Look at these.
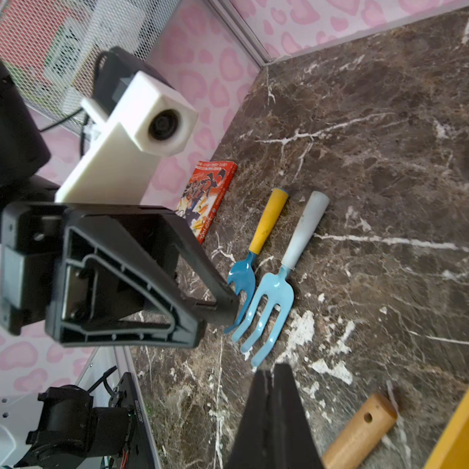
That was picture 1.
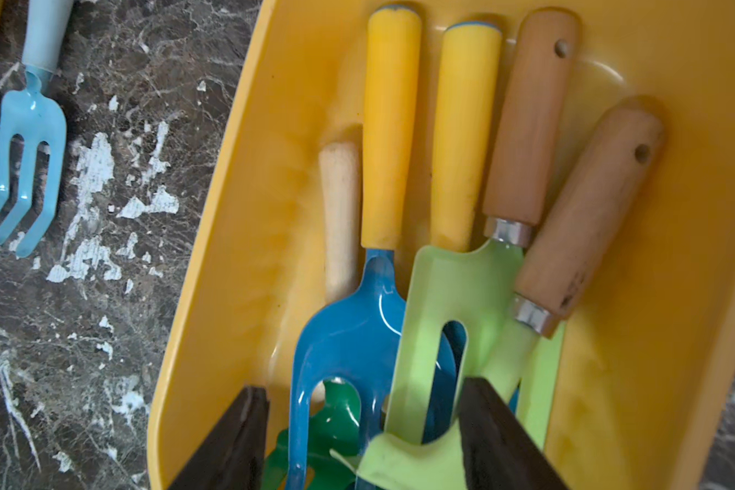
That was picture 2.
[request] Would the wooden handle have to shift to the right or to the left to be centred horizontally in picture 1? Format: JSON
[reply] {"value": "left"}
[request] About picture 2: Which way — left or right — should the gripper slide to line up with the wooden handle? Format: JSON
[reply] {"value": "right"}
